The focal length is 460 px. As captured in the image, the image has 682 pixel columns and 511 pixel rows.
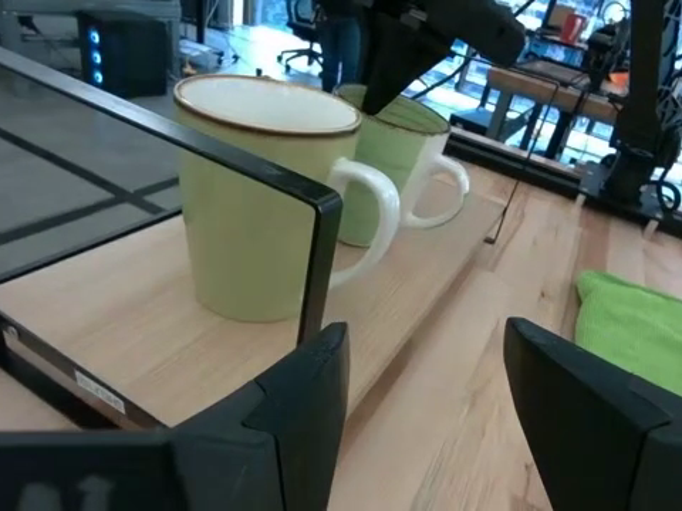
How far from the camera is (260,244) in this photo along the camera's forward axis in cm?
24.3

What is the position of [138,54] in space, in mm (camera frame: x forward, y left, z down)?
(3049, 1280, -1279)

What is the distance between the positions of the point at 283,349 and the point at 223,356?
32 millimetres

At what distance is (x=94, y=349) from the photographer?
0.792 ft

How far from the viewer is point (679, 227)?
641mm

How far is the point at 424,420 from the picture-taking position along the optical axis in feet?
0.953

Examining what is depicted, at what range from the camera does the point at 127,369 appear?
234 millimetres

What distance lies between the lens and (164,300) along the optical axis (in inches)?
11.00

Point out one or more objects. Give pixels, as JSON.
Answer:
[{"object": "white mug", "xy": [264, 192]}]

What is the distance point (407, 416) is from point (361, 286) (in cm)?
9.3

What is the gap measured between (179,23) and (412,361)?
3.538 m

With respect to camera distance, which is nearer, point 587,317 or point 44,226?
point 587,317

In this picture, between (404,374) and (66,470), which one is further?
(404,374)

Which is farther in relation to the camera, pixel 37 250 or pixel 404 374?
pixel 37 250

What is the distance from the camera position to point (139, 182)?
2.227m

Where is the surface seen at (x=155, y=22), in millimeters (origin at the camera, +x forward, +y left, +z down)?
(3049, 1176, -1492)

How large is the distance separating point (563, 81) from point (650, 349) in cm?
178.4

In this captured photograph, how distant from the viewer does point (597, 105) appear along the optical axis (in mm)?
1705
